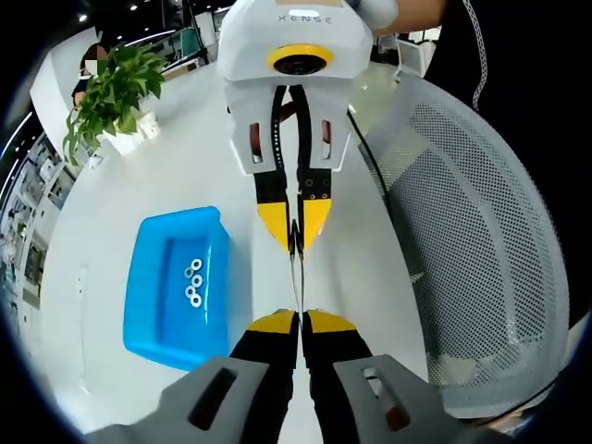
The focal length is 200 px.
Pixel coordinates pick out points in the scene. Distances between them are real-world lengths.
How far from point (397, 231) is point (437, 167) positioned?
0.112 metres

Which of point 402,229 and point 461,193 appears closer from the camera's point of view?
point 461,193

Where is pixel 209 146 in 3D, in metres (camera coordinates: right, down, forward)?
(-0.182, -0.154, 0.344)

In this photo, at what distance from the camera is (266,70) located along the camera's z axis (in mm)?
70

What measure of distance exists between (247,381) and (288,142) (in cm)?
34.0

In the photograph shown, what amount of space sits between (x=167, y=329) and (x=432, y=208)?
364 millimetres

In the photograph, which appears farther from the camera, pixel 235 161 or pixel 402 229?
pixel 235 161

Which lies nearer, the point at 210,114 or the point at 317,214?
the point at 317,214

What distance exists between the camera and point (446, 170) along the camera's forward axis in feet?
0.642

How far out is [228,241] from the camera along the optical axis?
0.225m

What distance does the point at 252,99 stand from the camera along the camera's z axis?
104 millimetres

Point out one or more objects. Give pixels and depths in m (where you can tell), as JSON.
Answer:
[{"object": "grey mesh chair", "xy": [462, 240]}, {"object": "container", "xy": [157, 311], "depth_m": 0.178}, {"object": "tweezers", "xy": [296, 274], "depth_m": 0.206}]

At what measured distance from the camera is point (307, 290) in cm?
19.6

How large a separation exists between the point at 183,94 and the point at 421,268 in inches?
39.23

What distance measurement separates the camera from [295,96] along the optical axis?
11.5 cm

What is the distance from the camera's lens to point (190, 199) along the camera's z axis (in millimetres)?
273

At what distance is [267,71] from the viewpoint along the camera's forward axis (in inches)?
2.82

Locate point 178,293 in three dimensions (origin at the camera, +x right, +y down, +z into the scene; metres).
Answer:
(-0.147, 0.086, 0.194)
